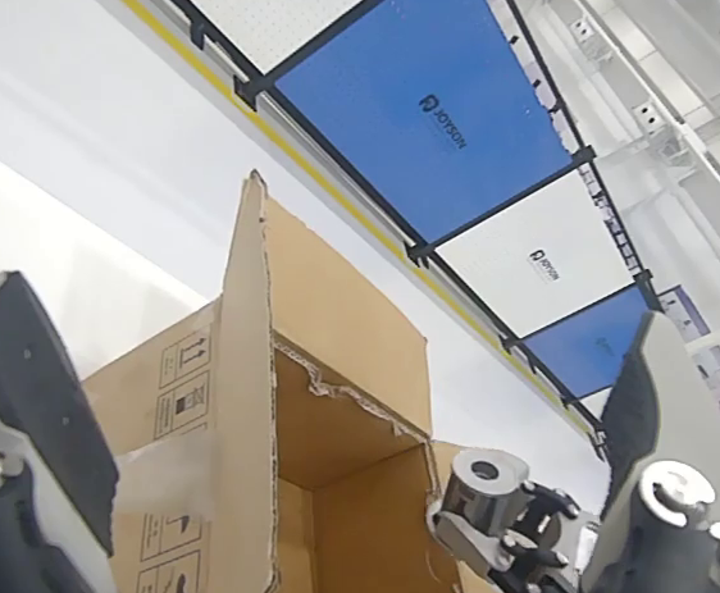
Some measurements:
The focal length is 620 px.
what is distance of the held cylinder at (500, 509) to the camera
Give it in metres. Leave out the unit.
0.40
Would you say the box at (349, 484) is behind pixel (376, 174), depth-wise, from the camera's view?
no
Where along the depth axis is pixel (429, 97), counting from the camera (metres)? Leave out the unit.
2.75
